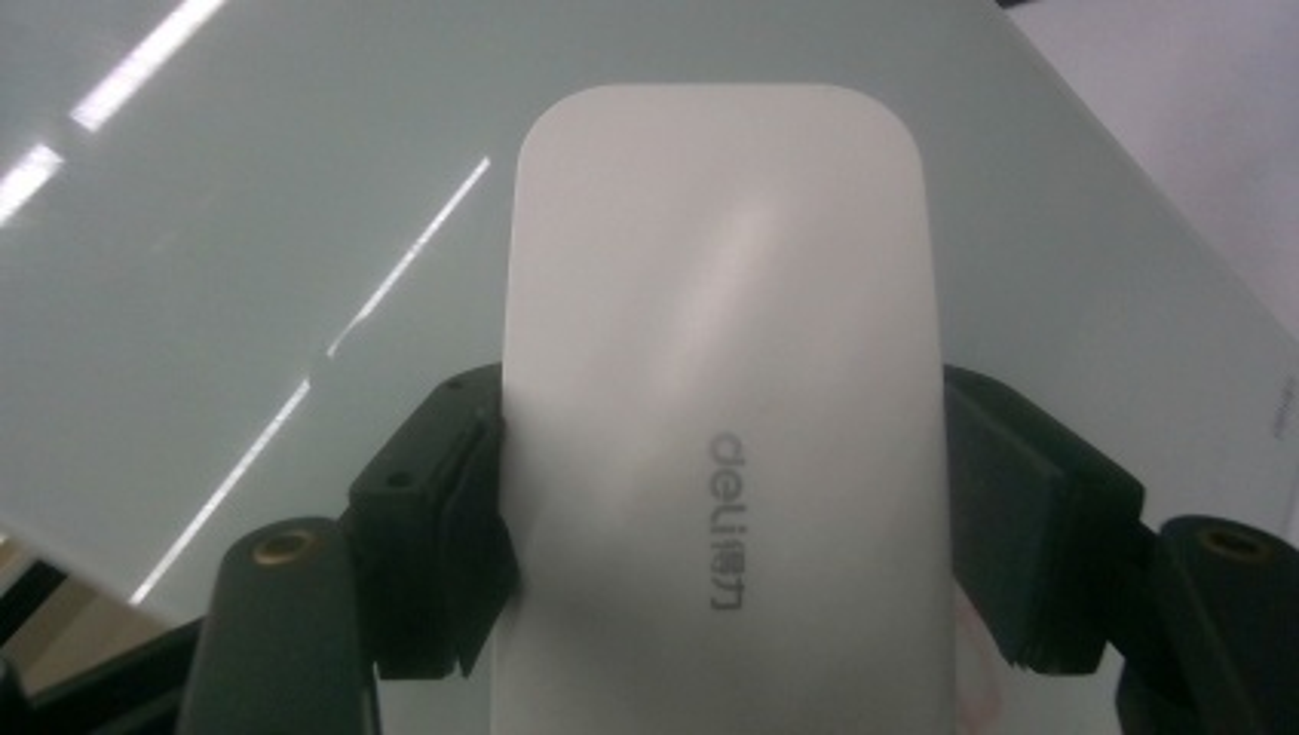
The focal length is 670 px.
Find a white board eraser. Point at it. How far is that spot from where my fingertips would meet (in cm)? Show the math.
Where the fingertips would meet: at (706, 412), depth: about 11.4 cm
White board eraser: at (724, 485), depth: about 8.2 cm
Ahead = object depth - fingertip depth = 8.2 - 11.4 = -3.2 cm
Right of the fingertips: about 0.0 cm
Down from the fingertips: about 0.7 cm
Distance = sqrt(ahead^2 + right^2 + down^2) = sqrt((-3.2)^2 + 0.0^2 + 0.7^2) = 3.3 cm
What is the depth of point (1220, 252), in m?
0.264
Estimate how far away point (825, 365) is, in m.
0.085
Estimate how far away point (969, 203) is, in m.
0.161
